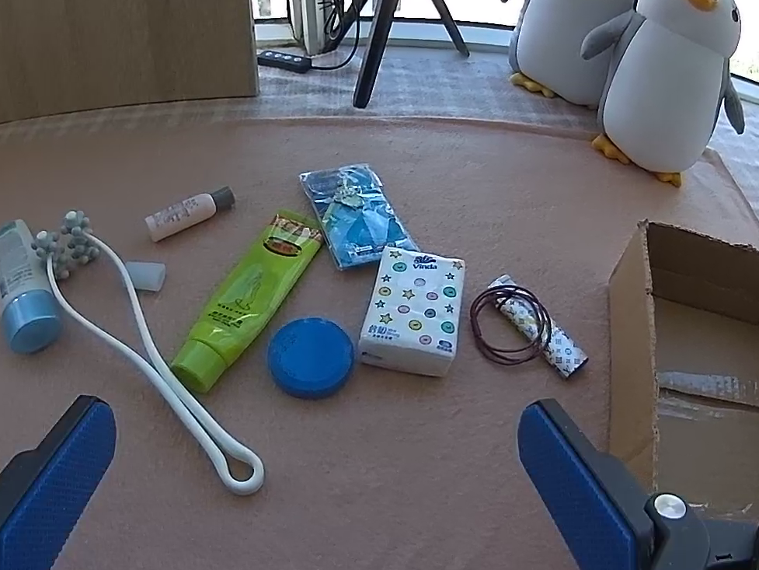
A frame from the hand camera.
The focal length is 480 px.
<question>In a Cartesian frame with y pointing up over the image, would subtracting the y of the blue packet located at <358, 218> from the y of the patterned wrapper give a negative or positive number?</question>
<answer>negative</answer>
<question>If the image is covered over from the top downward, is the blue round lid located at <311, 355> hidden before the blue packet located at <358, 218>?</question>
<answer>no</answer>
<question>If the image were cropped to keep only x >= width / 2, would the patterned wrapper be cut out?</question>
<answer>no</answer>
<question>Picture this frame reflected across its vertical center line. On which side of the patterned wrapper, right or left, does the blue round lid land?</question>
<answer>right</answer>
